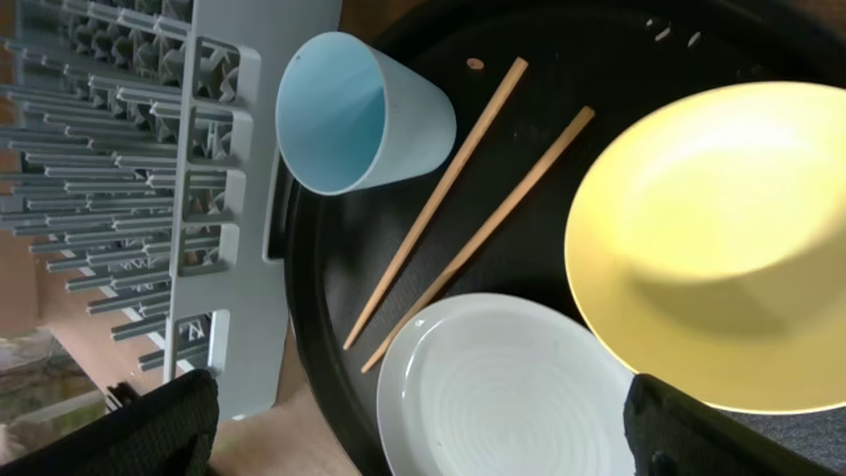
Of the blue cup and the yellow bowl at (706, 237), the object with the larger distance to the gripper's fingertips is the blue cup.
Horizontal move in the image needed to bring the plate at (504, 384) to the blue cup: left.
The yellow bowl at (706, 237) is the target; the vertical direction the plate at (504, 384) needs to travel in the image is up.
